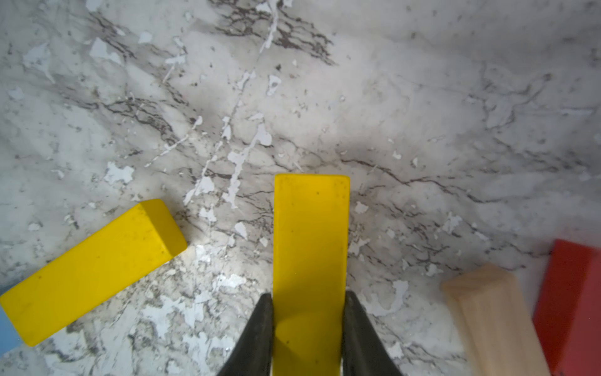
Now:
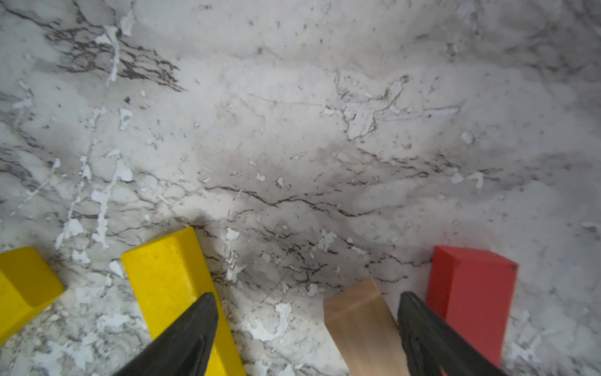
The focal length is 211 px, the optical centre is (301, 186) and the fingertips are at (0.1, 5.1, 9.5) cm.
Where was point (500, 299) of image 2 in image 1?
out of view
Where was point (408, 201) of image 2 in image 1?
[535, 194]
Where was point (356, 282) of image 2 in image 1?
[475, 266]
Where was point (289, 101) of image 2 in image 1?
[434, 85]
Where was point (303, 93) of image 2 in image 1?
[449, 80]
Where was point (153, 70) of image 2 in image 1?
[308, 41]
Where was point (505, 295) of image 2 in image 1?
out of view
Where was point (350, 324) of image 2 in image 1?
[483, 304]
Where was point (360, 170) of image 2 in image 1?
[493, 159]
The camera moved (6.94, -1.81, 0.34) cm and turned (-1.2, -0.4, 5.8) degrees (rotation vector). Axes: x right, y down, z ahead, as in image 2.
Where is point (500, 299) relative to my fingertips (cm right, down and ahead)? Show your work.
In image 1: out of view, so can't triangulate
Depth ~ 9.4 cm
Right of the camera ~ 9.0 cm
Down from the camera ~ 4.7 cm
Offset = (right, down, depth) - fingertips = (9.0, 4.7, 9.4) - (0.1, 5.1, 9.5) = (8.9, -0.4, -0.1) cm
Would the fingertips close on that exact spot? no
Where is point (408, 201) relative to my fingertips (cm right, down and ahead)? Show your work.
In image 1: (535, 194)
Lens distortion: small
Without the rotation = (535, 194) rotated by (1.2, 0.4, -5.8) degrees = (538, 166)
Parallax in x = 538 - 408 = 130 px
Pixels from centre = 538 - 301 = 237 px
Depth = (focal length * move right - pixels from centre * move ahead) / parallax = (211 * 6.94 - 237 * 0.34) / 130 = (1464.34 - 80.58) / 130 = 1383.76 / 130 = 10.6 cm
Right of the camera = (x - centre x) * depth / focal length = (408 - 301) * 10.6 / 211 = 5.4 cm
Down from the camera = (y - centre y) * depth / focal length = (201 - 186) * 10.6 / 211 = 0.8 cm
Offset = (right, down, depth) - fingertips = (5.4, 0.8, 10.6) - (0.1, 5.1, 9.5) = (5.3, -4.3, 1.1) cm
Would the fingertips close on that exact spot? no
